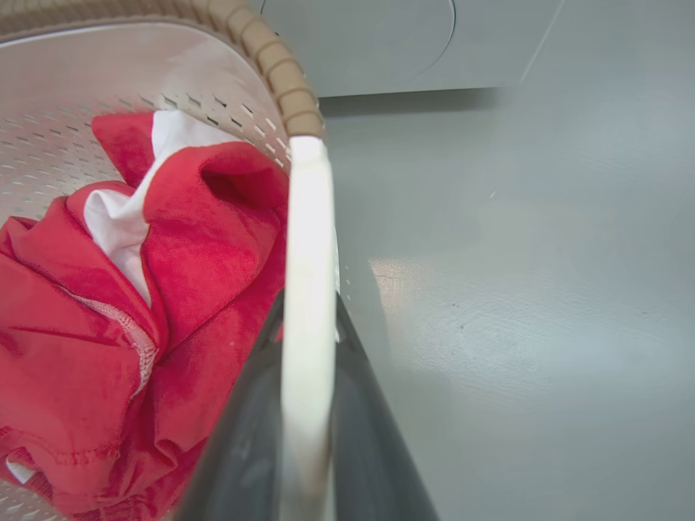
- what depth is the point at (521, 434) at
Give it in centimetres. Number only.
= 19.2
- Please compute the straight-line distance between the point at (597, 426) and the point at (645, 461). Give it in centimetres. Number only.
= 2.8
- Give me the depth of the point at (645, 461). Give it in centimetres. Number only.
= 17.9
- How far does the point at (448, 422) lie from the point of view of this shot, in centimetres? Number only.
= 19.9
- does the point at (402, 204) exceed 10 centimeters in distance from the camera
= yes
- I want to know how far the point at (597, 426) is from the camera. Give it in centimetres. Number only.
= 18.7
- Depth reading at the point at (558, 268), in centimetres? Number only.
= 20.9
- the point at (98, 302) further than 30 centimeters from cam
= no
